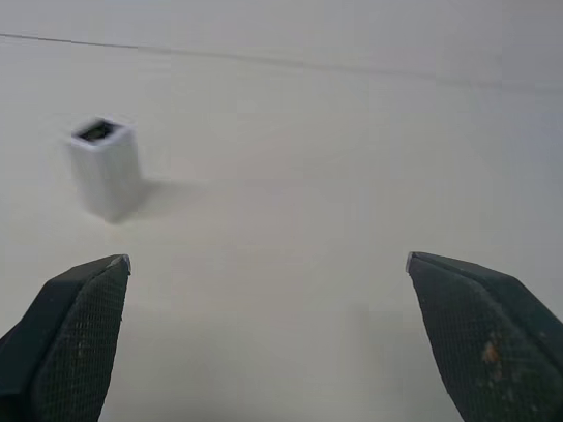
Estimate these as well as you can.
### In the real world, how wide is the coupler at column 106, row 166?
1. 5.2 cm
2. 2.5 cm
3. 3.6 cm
2

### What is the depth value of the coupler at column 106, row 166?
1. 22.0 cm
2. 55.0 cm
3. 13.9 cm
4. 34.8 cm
3

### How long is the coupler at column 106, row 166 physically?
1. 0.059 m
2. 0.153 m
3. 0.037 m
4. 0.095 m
3

